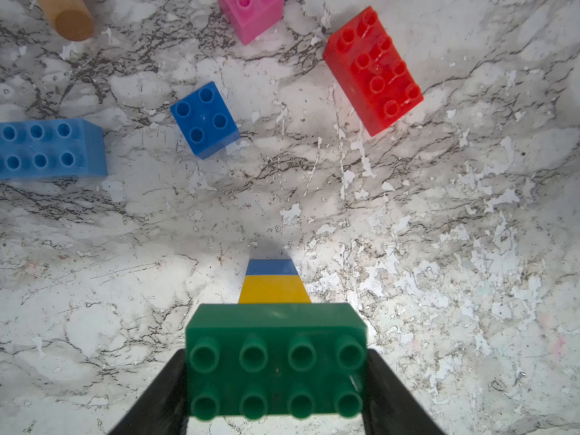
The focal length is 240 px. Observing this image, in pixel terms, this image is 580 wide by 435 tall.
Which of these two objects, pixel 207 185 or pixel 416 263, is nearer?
pixel 207 185

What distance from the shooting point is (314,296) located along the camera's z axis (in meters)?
0.182

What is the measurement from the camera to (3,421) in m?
0.163

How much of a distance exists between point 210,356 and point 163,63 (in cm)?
17.2

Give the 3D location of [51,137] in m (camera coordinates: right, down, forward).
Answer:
(-0.143, -0.045, 0.135)

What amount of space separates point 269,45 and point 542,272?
0.255m

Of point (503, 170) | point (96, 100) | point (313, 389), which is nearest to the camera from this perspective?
point (313, 389)

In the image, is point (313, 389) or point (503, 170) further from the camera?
point (503, 170)

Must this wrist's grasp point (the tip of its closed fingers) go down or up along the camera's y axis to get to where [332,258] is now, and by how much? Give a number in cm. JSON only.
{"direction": "up", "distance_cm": 2.4}

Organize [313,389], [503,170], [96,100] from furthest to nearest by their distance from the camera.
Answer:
[503,170], [96,100], [313,389]

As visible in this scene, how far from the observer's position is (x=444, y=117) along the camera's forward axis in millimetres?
183

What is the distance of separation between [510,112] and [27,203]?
0.346 m

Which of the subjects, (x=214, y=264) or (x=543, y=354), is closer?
(x=214, y=264)

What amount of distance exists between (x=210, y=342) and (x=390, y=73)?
161 millimetres

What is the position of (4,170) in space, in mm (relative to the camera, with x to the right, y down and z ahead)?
(-174, -27, 135)

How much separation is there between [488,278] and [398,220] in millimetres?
83

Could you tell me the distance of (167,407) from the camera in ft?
0.222

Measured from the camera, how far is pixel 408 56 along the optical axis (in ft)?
0.581

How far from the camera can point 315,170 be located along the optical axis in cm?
17.6

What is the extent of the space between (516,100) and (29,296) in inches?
14.64

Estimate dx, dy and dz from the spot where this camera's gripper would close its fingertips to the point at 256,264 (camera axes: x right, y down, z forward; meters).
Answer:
(-0.015, -0.022, 0.068)

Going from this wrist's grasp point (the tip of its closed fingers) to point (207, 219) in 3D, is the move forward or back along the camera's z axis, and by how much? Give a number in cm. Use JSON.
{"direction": "forward", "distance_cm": 7.5}

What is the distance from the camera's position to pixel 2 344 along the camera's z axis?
15.9cm

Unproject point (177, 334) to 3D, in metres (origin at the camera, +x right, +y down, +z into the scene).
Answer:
(-0.084, 0.081, 0.173)

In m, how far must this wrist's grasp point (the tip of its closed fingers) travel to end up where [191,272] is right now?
0.101

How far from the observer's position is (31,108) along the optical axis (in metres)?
0.151

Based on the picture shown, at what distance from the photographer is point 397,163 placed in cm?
18.2
